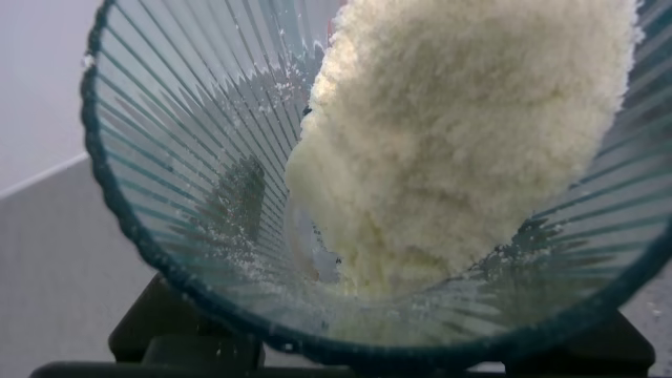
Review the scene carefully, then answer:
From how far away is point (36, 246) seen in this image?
516mm

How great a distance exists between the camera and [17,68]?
1.375ft

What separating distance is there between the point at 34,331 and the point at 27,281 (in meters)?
0.080

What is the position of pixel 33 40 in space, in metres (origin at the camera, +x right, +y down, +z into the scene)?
(-0.353, -0.175, 0.400)

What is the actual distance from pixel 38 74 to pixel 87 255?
244 mm

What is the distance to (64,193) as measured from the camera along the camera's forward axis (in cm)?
52.5

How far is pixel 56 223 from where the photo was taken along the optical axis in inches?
20.14

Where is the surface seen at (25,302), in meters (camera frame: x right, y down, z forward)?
(-0.439, 0.167, 0.486)

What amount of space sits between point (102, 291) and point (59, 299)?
86 mm

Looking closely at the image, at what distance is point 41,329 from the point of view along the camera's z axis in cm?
45.8

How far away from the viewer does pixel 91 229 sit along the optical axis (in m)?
0.473

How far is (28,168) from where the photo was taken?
1.776 ft

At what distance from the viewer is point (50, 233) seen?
1.672 feet

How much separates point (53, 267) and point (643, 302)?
66.1cm

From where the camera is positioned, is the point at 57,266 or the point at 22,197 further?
the point at 22,197

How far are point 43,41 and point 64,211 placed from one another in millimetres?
246

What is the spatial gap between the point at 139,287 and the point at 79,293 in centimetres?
11.3

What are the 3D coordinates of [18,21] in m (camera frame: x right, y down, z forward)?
(-0.353, -0.189, 0.382)

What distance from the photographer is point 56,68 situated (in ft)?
1.401
